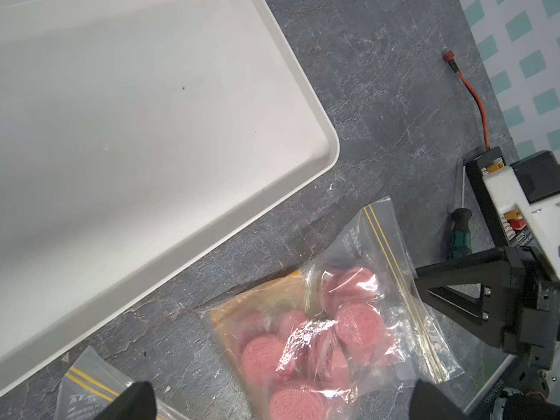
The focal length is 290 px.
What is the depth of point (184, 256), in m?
0.247
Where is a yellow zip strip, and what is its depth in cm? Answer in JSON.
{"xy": [404, 301], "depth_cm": 29.0}
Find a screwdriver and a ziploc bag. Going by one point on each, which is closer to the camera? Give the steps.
Screwdriver: at (460, 235), depth ~ 37.6 cm
Ziploc bag: at (332, 334), depth ~ 26.9 cm
Compare the depths: 26.9 < 37.6
Answer: ziploc bag
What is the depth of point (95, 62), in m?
0.238
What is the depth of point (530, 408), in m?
0.348
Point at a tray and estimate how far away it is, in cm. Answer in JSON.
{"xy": [87, 122], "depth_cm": 23.0}
